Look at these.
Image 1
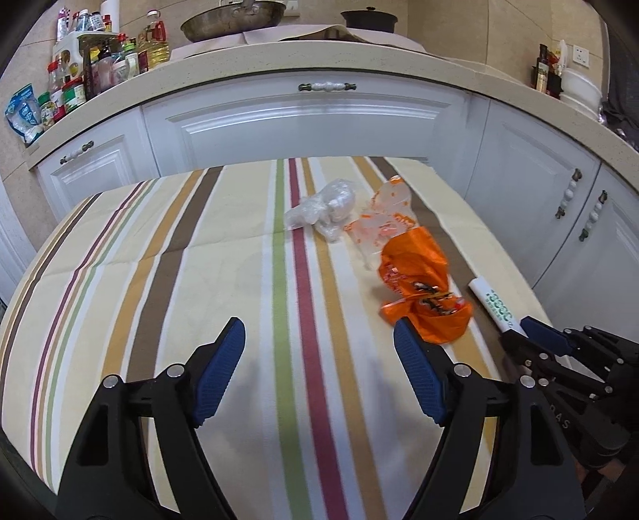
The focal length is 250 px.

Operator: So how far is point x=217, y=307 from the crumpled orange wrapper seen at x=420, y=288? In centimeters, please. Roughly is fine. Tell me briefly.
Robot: 15 cm or so.
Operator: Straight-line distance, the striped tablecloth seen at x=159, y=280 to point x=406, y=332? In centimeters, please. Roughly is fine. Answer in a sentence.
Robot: They're about 22 cm apart.
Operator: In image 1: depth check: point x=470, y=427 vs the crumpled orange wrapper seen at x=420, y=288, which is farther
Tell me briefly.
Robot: the crumpled orange wrapper seen at x=420, y=288
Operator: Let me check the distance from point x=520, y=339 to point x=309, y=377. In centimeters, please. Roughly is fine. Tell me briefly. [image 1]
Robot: Just about 16 cm.
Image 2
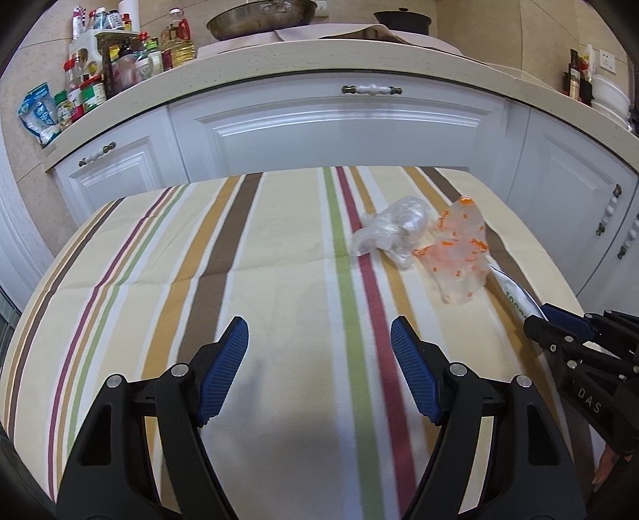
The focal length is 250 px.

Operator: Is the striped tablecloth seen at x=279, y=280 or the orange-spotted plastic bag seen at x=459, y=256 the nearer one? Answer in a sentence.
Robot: It looks like the orange-spotted plastic bag is nearer.
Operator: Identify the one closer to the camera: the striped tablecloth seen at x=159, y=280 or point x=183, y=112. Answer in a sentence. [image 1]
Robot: Pretty sure it's the striped tablecloth seen at x=159, y=280.
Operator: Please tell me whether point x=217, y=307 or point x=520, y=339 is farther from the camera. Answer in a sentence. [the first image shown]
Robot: It's point x=217, y=307.
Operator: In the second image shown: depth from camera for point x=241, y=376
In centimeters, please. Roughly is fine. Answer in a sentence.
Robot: It's 15 cm away.
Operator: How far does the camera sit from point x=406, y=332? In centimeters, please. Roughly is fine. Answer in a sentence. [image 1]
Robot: Point x=406, y=332 sits about 10 cm away.
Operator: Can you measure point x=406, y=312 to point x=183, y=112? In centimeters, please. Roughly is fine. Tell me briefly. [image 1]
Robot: Looks like 52 cm.
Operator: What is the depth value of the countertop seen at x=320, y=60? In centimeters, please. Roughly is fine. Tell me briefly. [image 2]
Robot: Around 33 cm.
